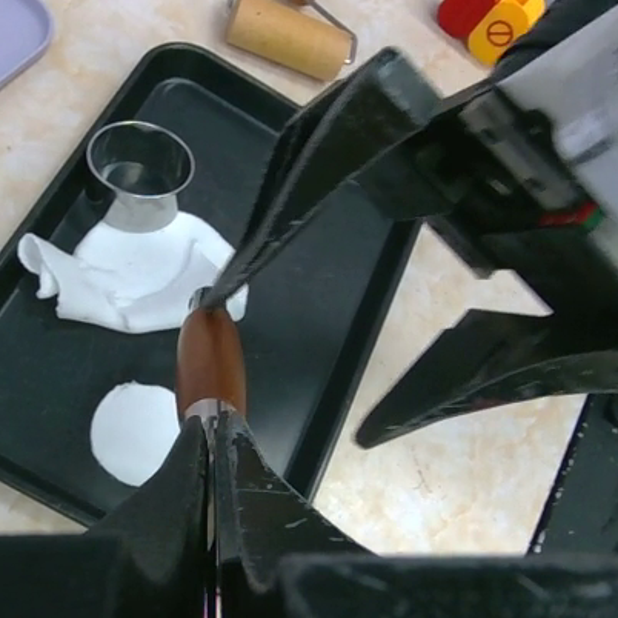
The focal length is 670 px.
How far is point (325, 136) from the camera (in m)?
0.20
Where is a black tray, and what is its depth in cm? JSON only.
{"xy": [17, 372], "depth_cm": 40.7}
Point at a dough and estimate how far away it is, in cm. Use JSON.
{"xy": [136, 418], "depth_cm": 41.6}
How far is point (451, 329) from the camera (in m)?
0.28
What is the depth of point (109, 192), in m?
0.42
